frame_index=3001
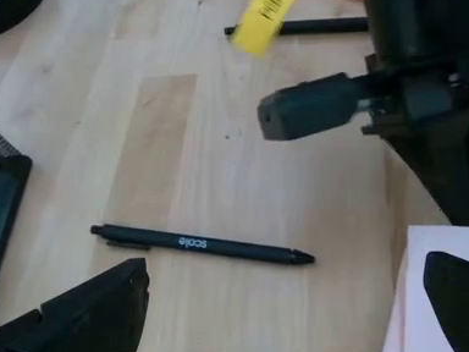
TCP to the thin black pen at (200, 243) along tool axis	4.8 inches
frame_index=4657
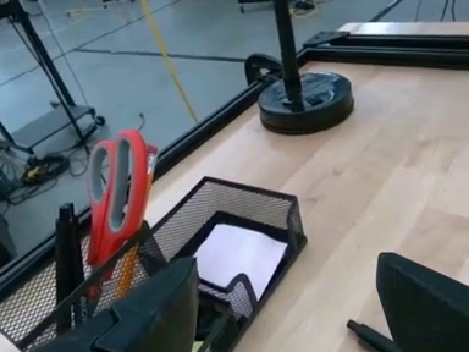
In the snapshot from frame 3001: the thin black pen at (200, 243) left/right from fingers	left: 1.6 inches
